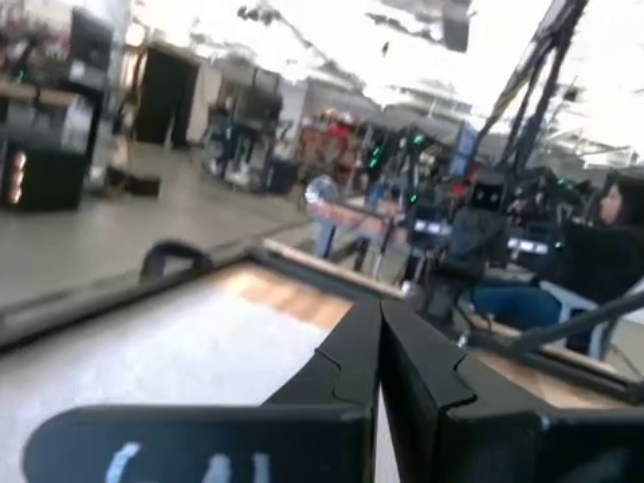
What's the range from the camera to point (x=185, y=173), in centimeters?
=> 586.9
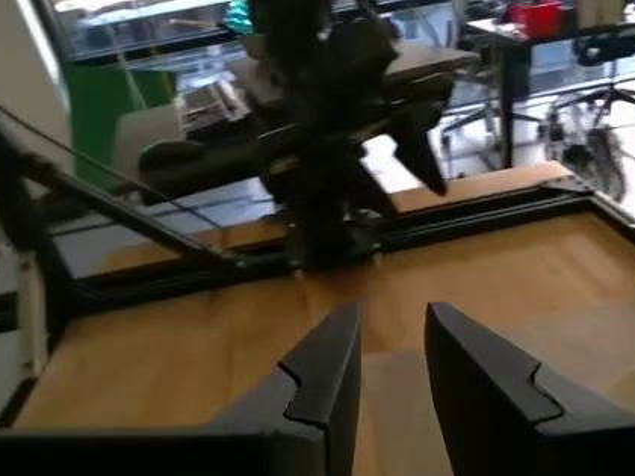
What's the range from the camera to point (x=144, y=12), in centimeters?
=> 318.0
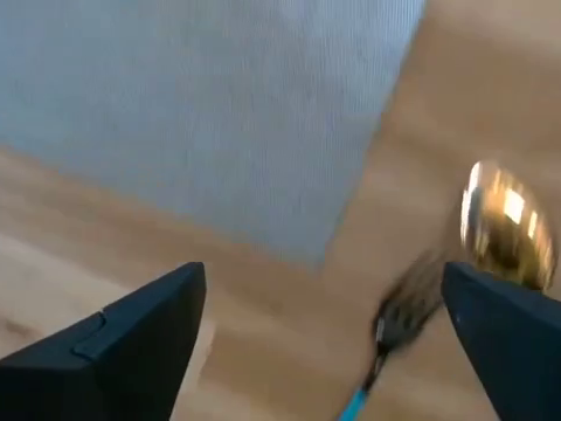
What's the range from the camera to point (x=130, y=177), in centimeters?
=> 18.0
